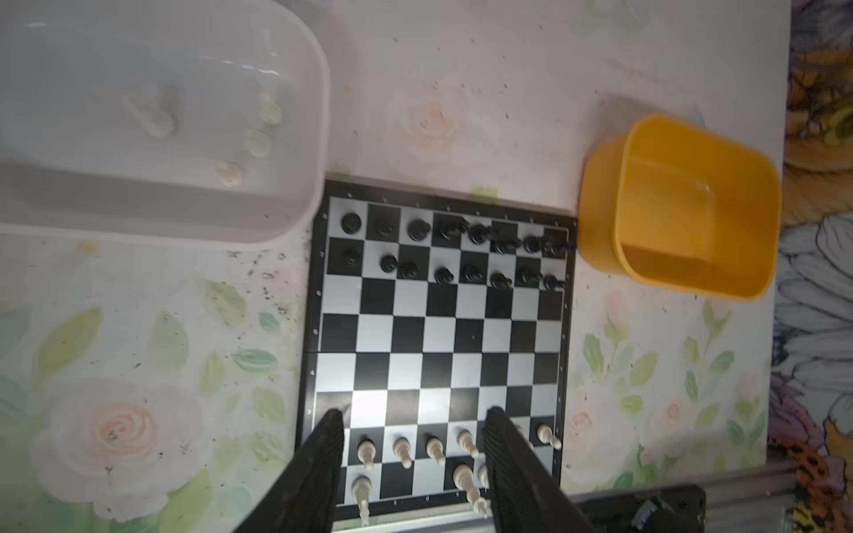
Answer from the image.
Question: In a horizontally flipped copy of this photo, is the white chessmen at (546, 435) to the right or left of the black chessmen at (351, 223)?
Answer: left

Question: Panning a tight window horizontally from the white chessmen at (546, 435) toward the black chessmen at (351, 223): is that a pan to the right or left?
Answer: left

